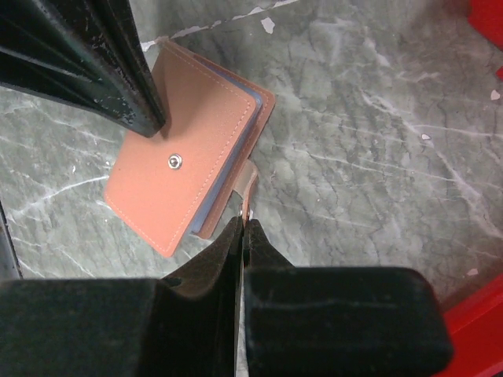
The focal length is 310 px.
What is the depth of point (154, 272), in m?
0.231
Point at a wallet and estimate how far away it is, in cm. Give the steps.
Location: (174, 180)
Edge pixels: (126, 132), (254, 182)
Size in the image = √((254 - 126)² + (182 - 132)²) = 137 px
True size ≈ 8.1 cm
Depth = focal length · true size / size in the image = 310 · 8.1 / 137 = 18.3 cm
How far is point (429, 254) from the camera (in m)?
0.173
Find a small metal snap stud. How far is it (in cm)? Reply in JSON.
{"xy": [175, 159], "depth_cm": 16.7}
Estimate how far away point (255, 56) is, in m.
0.179
